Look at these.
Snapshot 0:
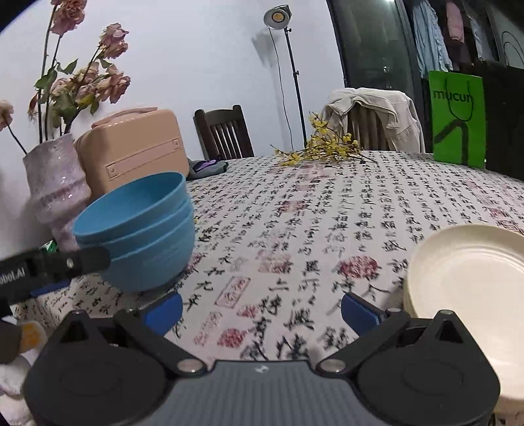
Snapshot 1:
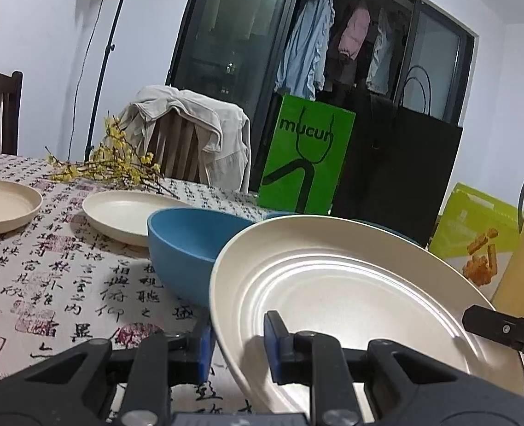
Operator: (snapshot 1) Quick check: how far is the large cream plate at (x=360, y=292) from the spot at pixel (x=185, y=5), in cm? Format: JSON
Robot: {"value_cm": 218.6}
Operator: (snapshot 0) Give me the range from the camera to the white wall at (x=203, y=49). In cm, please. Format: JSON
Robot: {"value_cm": 96.7}
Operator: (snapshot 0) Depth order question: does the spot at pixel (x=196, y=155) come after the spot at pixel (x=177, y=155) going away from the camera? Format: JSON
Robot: {"value": true}
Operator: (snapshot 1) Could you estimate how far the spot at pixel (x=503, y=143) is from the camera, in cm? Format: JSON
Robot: {"value_cm": 275.3}
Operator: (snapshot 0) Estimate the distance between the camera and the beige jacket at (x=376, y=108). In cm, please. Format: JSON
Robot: {"value_cm": 112.1}
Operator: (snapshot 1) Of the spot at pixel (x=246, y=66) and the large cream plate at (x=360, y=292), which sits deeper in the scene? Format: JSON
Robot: {"value": "spot at pixel (x=246, y=66)"}
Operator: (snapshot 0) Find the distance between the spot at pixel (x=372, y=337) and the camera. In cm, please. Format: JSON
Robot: {"value_cm": 6.8}
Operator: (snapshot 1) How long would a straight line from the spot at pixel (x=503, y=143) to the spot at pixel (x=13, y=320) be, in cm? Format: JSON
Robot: {"value_cm": 371.8}
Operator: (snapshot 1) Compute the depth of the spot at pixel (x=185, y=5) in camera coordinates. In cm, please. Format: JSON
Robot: {"value_cm": 184.3}
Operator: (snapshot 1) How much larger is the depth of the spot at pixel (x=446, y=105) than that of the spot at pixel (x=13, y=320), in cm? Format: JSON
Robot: {"value_cm": 247.9}
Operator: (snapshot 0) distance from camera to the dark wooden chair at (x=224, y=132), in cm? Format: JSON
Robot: {"value_cm": 116.5}
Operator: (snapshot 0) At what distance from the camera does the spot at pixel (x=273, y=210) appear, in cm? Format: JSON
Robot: {"value_cm": 42.1}
